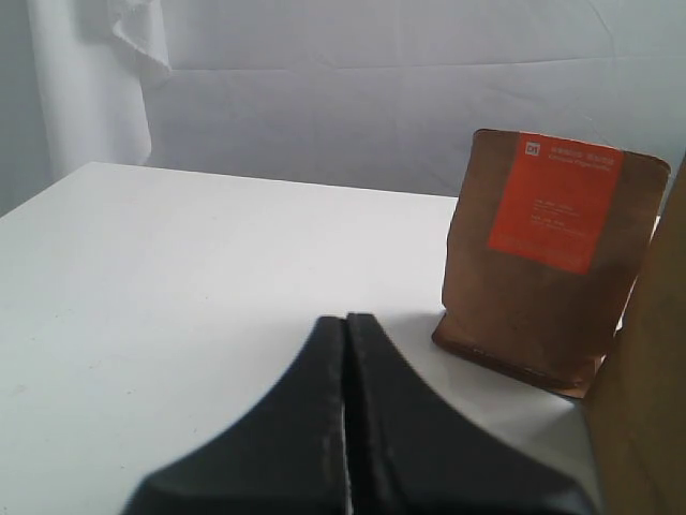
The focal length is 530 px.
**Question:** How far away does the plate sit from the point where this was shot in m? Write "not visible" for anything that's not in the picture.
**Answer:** not visible

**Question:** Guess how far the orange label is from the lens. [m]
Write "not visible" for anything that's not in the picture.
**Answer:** 0.328

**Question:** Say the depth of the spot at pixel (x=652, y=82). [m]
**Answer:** 0.758

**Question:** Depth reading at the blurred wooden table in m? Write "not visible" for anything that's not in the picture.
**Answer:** not visible

